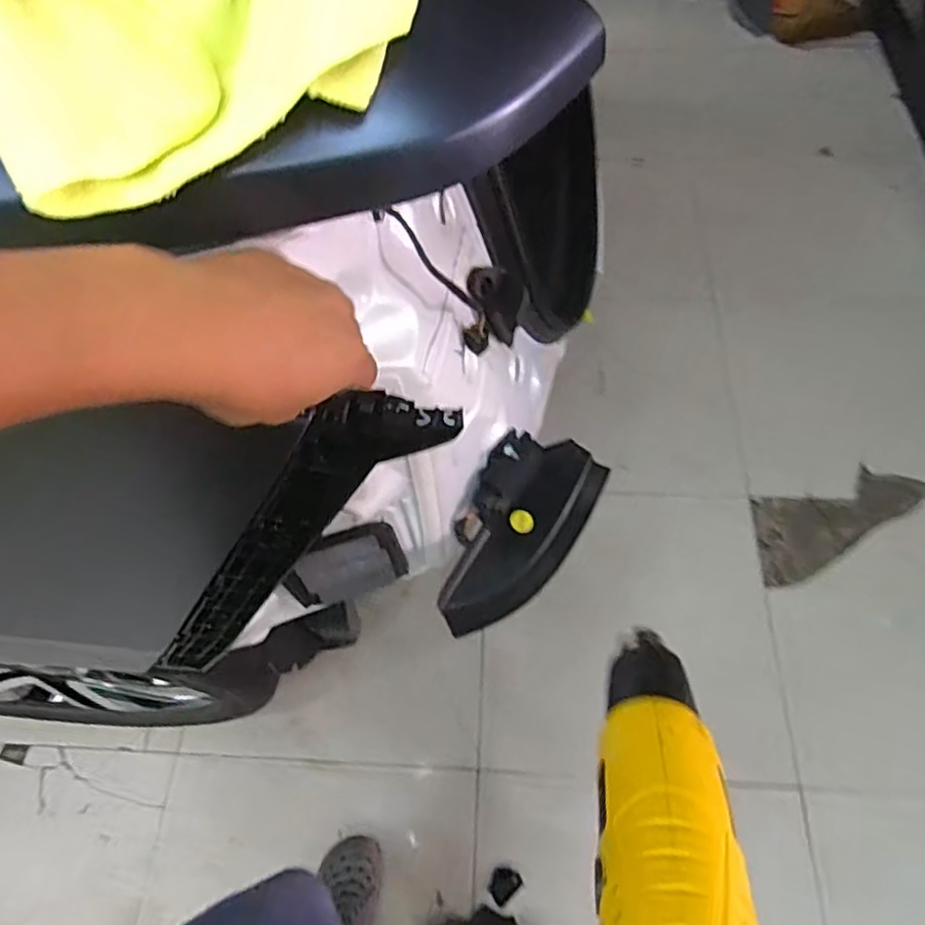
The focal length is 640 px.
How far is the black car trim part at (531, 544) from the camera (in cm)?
69.2
